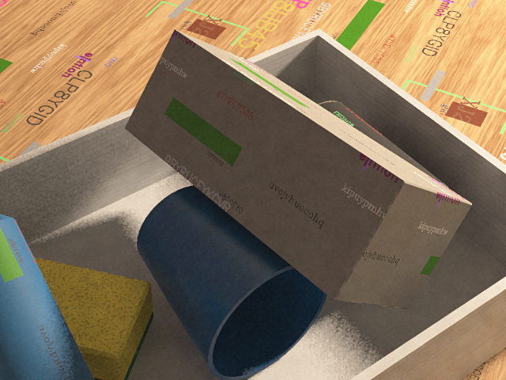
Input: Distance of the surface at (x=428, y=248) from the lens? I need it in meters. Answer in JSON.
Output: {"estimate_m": 0.514}
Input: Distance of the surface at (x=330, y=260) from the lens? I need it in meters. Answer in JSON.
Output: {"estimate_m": 0.481}
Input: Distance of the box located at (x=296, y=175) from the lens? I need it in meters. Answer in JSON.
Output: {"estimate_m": 0.504}
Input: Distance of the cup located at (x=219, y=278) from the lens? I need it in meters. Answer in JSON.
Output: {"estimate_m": 0.511}
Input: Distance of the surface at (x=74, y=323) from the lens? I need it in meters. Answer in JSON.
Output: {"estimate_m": 0.542}
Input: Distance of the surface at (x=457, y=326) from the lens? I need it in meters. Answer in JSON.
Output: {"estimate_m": 0.508}
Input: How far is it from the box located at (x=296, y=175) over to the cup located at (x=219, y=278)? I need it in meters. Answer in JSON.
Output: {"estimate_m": 0.072}
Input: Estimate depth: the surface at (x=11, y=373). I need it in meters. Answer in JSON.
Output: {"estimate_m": 0.460}
